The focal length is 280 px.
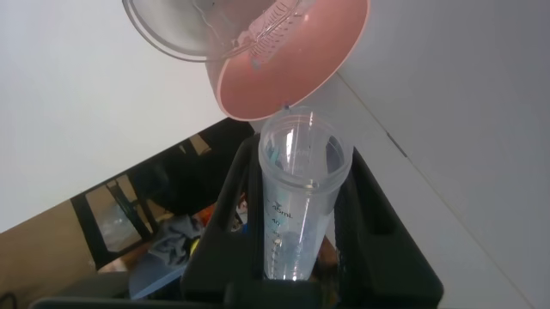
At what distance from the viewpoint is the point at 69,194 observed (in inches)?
13.47

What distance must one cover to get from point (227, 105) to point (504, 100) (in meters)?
0.25

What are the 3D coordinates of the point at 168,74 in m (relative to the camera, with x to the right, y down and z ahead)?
(-0.101, -0.081, 0.269)

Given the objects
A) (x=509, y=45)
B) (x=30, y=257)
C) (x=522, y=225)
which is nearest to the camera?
(x=509, y=45)

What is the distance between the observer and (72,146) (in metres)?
0.28

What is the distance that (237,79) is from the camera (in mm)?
277

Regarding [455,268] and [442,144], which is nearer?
[442,144]

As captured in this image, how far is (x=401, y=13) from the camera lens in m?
0.29

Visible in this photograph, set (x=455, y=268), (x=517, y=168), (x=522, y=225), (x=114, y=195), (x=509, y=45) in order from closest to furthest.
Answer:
(x=509, y=45)
(x=517, y=168)
(x=522, y=225)
(x=455, y=268)
(x=114, y=195)

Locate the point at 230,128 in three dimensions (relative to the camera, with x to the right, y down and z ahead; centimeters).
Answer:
(-15.3, -10.6, 101.4)

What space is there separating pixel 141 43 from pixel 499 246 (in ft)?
1.48

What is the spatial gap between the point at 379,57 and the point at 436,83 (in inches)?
3.27

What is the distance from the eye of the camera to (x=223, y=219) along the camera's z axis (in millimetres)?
82

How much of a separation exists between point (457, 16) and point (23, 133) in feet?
1.28

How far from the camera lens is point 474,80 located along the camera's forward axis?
0.26m

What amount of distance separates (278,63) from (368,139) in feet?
0.73

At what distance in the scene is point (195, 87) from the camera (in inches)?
12.17

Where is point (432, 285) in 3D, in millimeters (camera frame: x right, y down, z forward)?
(37, 30, 64)

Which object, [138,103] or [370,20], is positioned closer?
[138,103]

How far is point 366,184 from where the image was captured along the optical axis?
93 millimetres

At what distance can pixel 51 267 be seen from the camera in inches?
49.40

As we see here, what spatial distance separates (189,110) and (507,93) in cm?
32.2

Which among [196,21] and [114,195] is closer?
[196,21]
